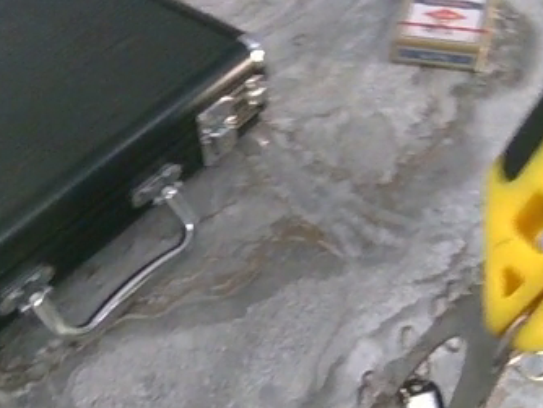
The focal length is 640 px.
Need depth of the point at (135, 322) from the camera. 13.3 in
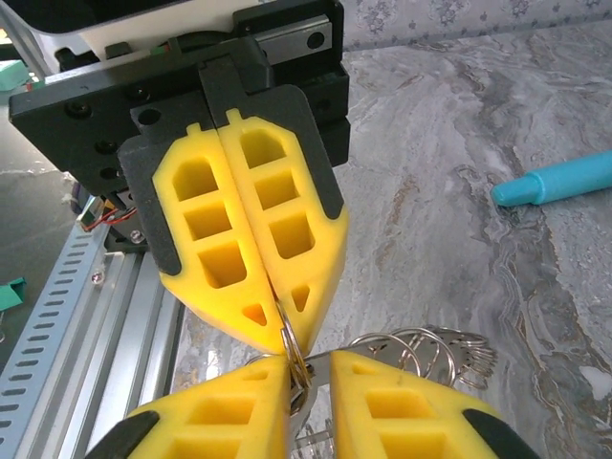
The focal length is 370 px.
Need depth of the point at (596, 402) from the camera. 9.3 in
